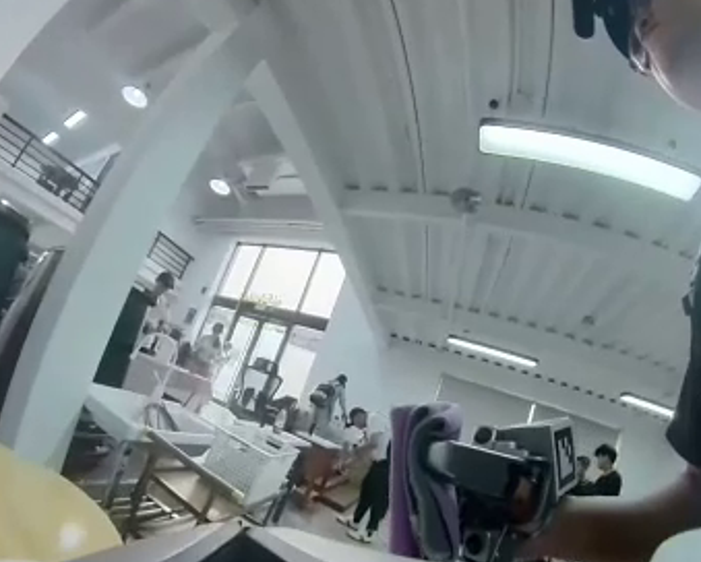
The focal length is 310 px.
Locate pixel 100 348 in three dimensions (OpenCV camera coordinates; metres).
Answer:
(-0.821, 0.187, 0.802)

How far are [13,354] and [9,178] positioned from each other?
16.222ft

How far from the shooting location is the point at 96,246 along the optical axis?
2.615ft

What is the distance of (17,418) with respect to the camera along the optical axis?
53.3 centimetres

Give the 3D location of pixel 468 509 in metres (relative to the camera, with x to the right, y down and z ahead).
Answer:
(0.109, 0.175, 0.217)

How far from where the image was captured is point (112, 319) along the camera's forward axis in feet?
2.790

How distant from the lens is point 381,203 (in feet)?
8.515

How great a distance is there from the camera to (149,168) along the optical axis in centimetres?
97.8

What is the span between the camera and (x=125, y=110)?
4456mm

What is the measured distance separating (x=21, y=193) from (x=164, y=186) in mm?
5207

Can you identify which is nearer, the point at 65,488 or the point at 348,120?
the point at 65,488

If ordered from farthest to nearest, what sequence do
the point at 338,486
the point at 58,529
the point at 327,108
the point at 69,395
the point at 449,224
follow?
the point at 338,486
the point at 449,224
the point at 327,108
the point at 69,395
the point at 58,529

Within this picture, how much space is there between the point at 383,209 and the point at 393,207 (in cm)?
7.9

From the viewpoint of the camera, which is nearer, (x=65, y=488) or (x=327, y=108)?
(x=65, y=488)

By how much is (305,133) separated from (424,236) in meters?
1.442

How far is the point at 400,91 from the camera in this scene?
1861 millimetres

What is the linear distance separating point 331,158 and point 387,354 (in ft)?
10.298

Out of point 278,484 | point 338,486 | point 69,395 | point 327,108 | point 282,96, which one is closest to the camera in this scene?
point 69,395

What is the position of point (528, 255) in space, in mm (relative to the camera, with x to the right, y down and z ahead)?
(1509, -266, 2736)

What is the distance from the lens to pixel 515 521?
20.0cm

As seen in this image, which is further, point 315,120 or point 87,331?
point 315,120

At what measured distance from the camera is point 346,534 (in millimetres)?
2400

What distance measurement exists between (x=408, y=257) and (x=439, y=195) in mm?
983
